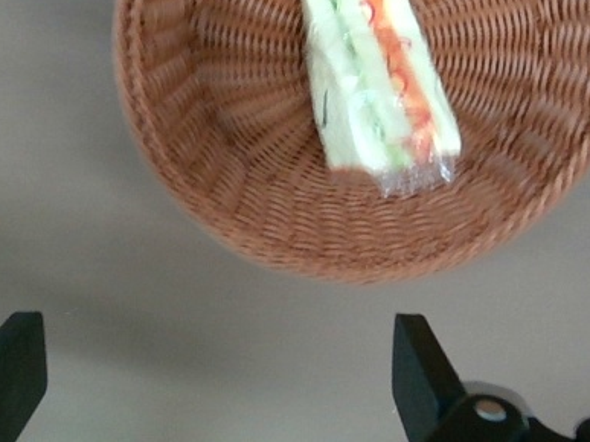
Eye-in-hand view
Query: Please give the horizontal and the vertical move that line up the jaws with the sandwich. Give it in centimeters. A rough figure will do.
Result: right: 7cm and up: 7cm
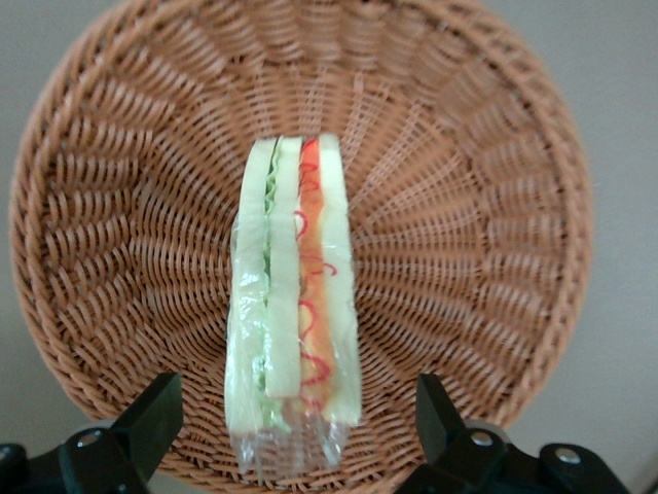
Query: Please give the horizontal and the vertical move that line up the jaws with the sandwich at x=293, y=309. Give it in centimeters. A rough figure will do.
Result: left: 0cm and up: 3cm
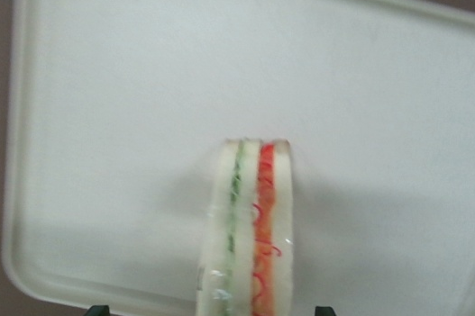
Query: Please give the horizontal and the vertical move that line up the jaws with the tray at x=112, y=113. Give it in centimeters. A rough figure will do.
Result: left: 8cm and up: 10cm
